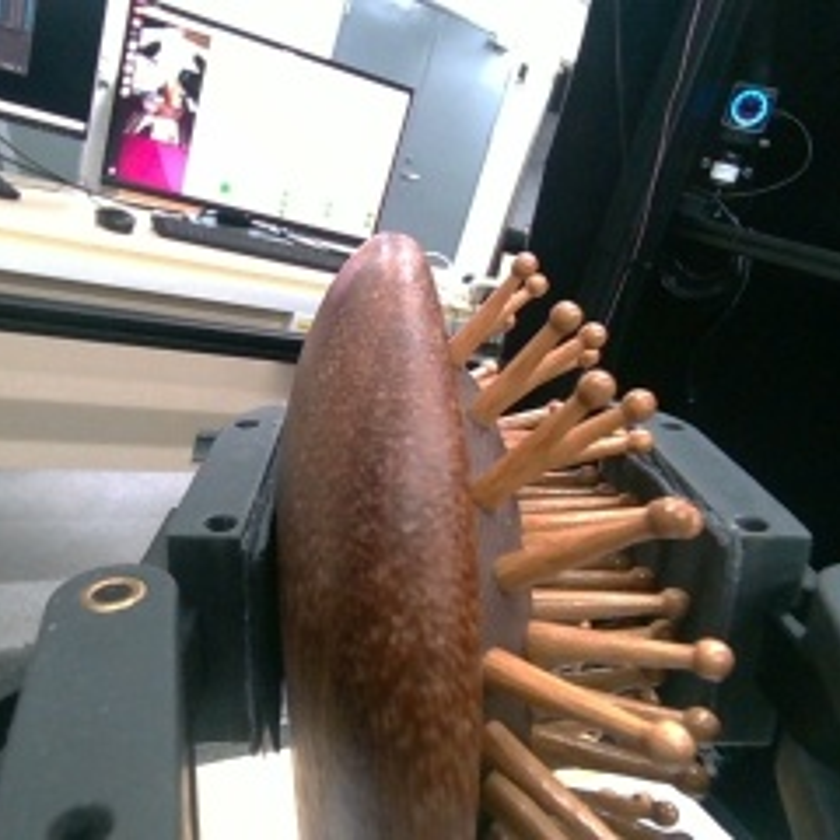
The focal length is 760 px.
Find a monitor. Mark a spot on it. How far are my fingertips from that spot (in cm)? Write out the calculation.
Where the fingertips would meet: at (440, 470), depth ≈ 11.4 cm
Monitor: at (253, 131), depth ≈ 156.3 cm
Forward = object depth - fingertip depth = 156.3 - 11.4 = 144.9 cm
Right of the fingertips ≈ -26.2 cm
Down from the fingertips ≈ -60.3 cm
Total distance = √(forward² + right² + down²) = √(144.9² + (-26.2)² + (-60.3)²) = 159.1 cm
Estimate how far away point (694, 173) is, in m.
1.292
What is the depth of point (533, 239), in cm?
129.8
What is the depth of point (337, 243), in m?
1.736
